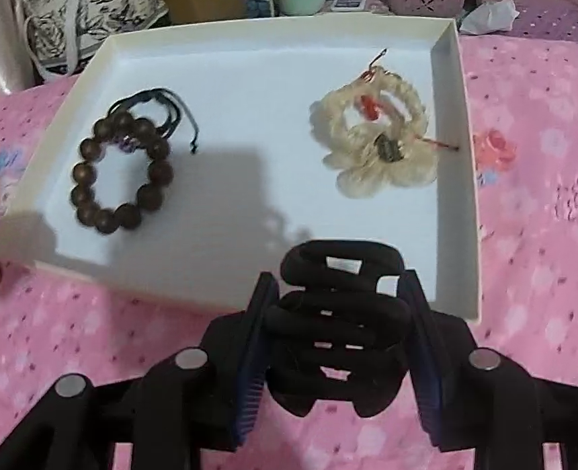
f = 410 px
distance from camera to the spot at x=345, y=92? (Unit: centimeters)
26.6 cm
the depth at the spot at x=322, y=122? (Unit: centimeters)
29.2 cm
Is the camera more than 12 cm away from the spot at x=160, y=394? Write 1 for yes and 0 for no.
0
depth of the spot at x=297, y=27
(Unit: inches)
12.3 in
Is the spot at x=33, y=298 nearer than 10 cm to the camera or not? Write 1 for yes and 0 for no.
0
